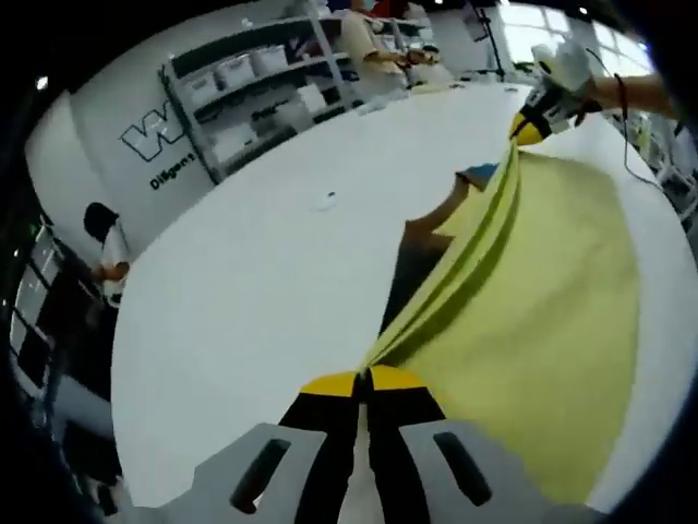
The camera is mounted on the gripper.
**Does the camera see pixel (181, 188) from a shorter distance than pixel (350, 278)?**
No

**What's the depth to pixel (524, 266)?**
12.9 cm

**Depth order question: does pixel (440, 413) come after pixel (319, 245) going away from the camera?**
No

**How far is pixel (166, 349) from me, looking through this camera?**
19.7 cm

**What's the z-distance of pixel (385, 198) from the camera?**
26.8 cm

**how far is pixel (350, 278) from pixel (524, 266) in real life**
13.7 cm

